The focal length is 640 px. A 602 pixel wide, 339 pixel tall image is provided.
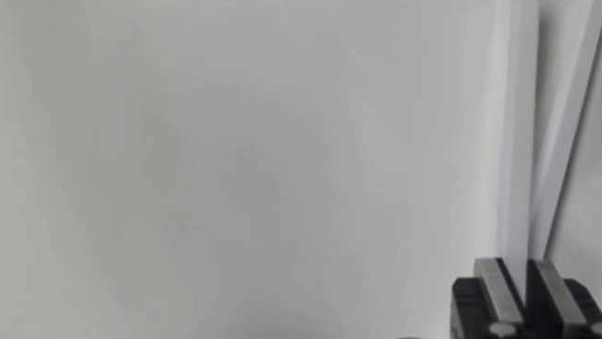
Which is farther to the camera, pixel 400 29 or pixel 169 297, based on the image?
pixel 169 297

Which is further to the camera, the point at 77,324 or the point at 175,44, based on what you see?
the point at 77,324

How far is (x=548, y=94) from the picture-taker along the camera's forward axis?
0.171 metres

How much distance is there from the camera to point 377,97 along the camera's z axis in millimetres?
175

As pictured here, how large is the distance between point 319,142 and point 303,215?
0.022 metres

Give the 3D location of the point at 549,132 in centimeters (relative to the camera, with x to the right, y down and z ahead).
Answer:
(6.9, -1.1, 17.3)

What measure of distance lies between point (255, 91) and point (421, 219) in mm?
58

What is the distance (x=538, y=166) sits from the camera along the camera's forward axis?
175 millimetres

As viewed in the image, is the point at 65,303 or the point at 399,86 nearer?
the point at 399,86

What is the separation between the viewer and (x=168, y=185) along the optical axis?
0.186 m

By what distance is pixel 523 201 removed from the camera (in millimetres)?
174

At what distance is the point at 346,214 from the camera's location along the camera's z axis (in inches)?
7.21

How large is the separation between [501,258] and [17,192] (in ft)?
0.440

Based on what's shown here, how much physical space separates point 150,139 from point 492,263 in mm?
98

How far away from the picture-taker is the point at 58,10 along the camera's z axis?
0.583 ft

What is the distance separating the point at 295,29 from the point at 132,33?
0.042 meters

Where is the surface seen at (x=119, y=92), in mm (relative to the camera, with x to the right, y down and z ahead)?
(-47, -20, 181)

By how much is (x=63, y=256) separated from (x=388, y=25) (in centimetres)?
11.2

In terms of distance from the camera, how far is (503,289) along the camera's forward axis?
142mm

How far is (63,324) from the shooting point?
197mm

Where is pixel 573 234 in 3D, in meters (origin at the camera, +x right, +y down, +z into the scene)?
(0.080, 0.019, 0.179)
